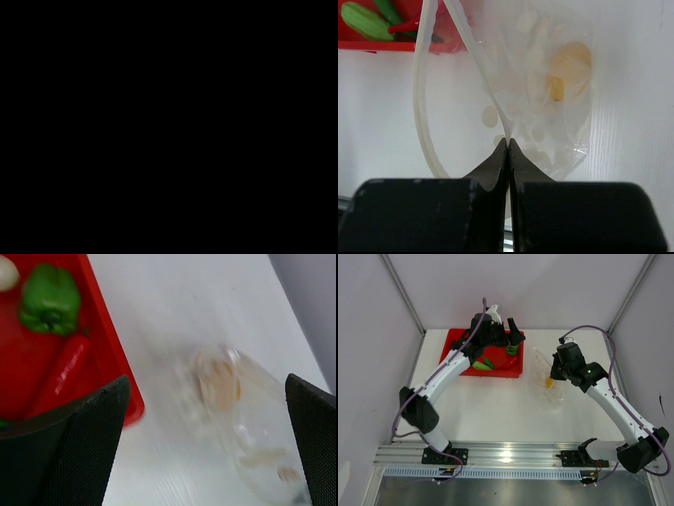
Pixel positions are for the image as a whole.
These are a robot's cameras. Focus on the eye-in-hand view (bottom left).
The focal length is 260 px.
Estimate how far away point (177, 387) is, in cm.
47.0
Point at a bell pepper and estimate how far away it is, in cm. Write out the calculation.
Position in the image: (50, 299)
Edge pixels: (46, 333), (55, 266)
Size in pixels = √((55 − 46)² + (333 − 266)²) = 68 px
Physical size ≈ 9.3 cm
Depth = focal length × physical size / size in pixels = 260 × 9.3 / 68 = 35.6 cm
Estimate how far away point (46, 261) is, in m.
0.388
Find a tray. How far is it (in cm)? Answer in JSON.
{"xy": [89, 274], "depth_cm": 35.9}
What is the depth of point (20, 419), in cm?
33.1
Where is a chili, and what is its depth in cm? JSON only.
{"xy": [62, 374], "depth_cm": 35.1}
